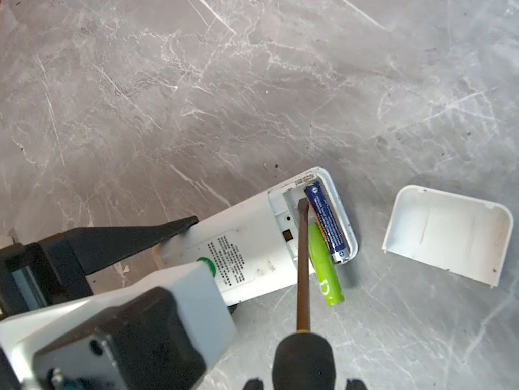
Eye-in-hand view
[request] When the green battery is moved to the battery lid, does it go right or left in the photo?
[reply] right
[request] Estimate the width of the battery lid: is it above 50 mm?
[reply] no
